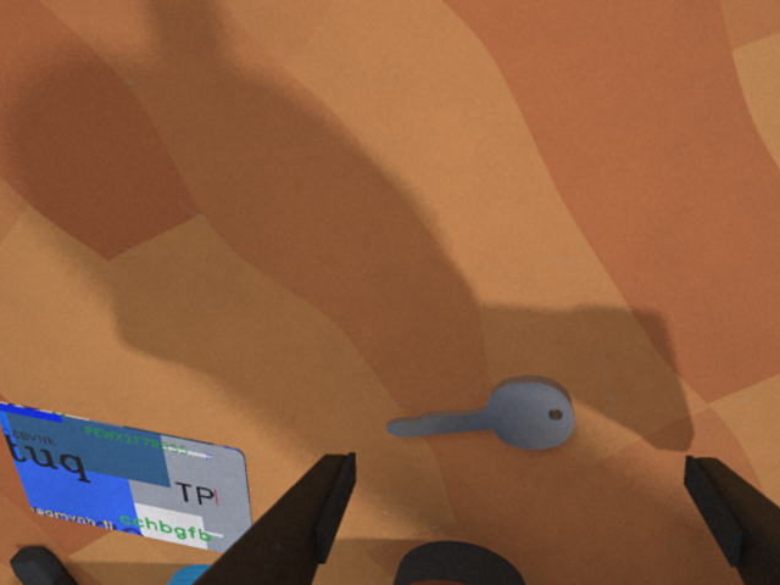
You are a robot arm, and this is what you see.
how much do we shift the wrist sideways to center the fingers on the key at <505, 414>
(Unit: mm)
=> 4 to the left
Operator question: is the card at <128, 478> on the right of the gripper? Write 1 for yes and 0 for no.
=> 0
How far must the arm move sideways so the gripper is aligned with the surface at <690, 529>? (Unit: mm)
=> 52 to the right
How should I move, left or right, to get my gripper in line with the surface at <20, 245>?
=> left
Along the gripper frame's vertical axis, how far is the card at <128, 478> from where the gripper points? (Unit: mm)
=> 30 down
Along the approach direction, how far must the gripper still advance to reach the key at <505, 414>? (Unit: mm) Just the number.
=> 13
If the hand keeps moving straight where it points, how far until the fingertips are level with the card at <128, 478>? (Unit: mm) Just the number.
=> 48
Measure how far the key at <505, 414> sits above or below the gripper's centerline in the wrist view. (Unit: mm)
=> 9 up
